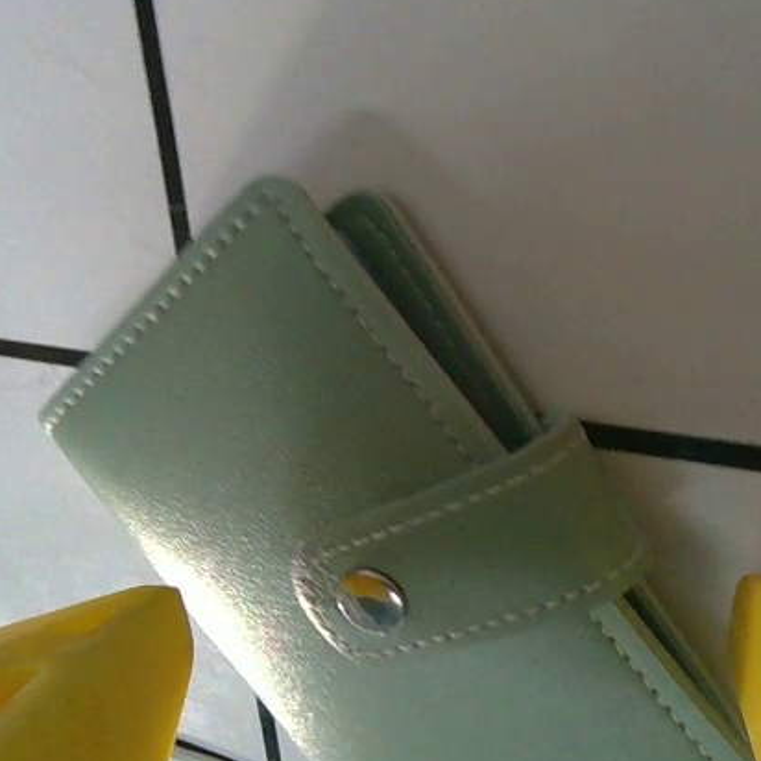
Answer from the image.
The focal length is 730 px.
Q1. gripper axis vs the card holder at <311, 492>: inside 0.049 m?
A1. Yep.

